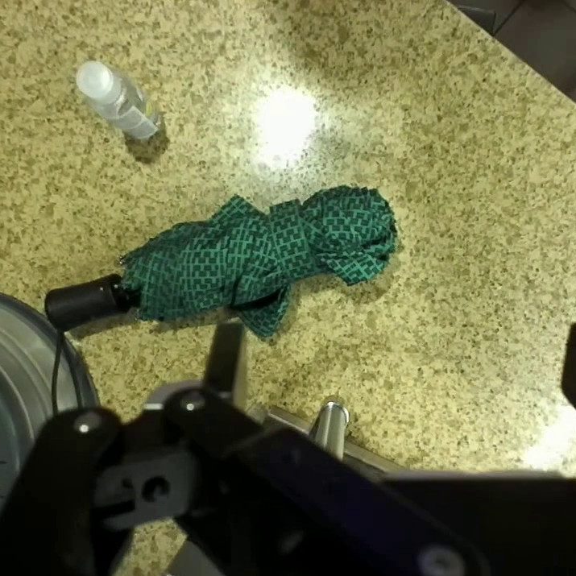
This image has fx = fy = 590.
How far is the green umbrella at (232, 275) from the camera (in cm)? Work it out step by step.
Physical span ≈ 20.3 cm
Endpoints: (144, 319), (384, 200)
Span in the image = √((384 - 144)² + (319 - 200)²) = 268 px
Depth = focal length · physical span / span in the image = 590 · 20.3 / 268 = 44.7 cm
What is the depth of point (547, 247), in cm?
46.3
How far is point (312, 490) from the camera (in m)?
0.09
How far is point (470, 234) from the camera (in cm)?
46.8
